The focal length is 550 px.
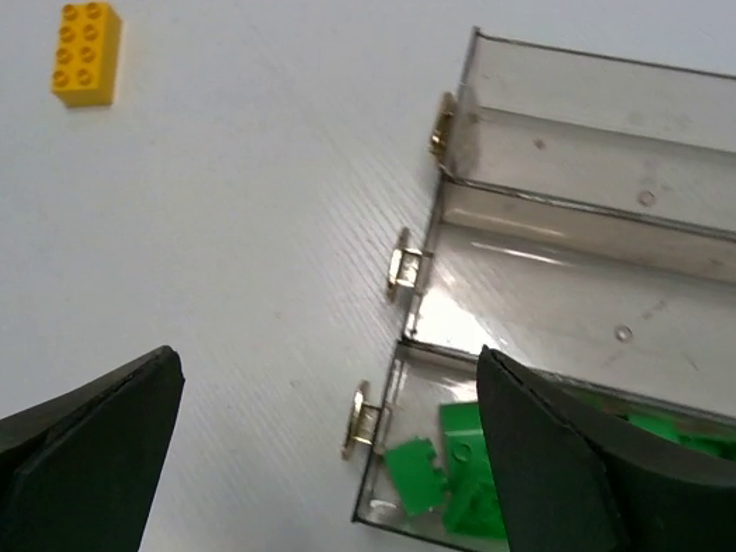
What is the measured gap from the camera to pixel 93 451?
3.83 inches

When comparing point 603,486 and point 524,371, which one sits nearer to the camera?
point 603,486

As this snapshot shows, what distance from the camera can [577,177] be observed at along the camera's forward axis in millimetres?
319

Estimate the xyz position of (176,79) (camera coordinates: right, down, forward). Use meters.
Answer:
(-0.125, -0.128, 0.360)

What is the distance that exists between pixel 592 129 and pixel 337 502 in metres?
0.254

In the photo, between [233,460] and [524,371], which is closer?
[524,371]

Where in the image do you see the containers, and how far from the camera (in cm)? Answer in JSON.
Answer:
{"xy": [604, 166], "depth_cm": 31.9}

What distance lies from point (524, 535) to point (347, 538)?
19.4cm

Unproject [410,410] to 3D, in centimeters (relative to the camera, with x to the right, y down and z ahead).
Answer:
(2.3, 7.2, 29.3)

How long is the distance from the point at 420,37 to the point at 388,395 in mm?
222

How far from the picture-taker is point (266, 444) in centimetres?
29.5

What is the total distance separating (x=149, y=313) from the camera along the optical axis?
1.050ft

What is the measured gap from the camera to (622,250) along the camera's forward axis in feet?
0.946

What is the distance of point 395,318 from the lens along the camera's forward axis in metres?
0.307

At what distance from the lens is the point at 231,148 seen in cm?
34.3

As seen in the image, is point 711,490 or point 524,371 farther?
point 524,371

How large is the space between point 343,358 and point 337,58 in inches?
7.48

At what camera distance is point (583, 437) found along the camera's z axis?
3.46 inches
